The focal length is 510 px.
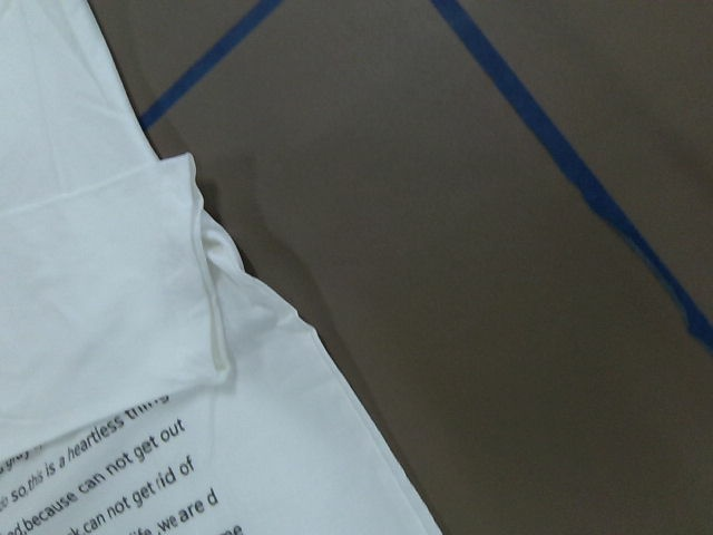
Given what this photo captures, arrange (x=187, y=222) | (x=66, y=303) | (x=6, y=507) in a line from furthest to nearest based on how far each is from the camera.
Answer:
(x=6, y=507), (x=66, y=303), (x=187, y=222)

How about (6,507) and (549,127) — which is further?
(6,507)

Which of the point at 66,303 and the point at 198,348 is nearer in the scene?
the point at 198,348

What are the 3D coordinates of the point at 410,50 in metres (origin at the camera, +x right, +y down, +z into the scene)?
(0.026, -0.108, 0.259)

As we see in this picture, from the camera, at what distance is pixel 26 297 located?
33.1 cm

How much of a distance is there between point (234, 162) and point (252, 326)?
9.3 cm

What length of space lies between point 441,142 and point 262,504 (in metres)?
0.22

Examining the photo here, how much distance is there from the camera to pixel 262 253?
0.28 metres

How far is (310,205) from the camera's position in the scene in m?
0.28

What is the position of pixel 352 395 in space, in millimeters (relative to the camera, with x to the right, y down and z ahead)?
(-3, 67, 268)

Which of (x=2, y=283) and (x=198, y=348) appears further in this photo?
(x=2, y=283)

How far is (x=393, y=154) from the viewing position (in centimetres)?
26.1

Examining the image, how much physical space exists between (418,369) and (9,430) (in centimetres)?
27.5

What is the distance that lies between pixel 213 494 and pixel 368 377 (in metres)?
0.12

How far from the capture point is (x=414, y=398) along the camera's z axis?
258 millimetres

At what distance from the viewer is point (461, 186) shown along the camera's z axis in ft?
0.82

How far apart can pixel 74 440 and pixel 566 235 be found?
0.31 metres

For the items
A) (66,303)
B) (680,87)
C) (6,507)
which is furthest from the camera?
(6,507)

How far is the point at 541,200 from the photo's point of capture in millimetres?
239

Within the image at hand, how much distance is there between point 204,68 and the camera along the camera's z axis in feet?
0.97

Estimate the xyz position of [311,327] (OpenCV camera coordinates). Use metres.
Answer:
(-0.025, 0.033, 0.275)

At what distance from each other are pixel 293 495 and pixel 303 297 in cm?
10.7

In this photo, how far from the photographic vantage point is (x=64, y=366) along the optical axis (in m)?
0.32
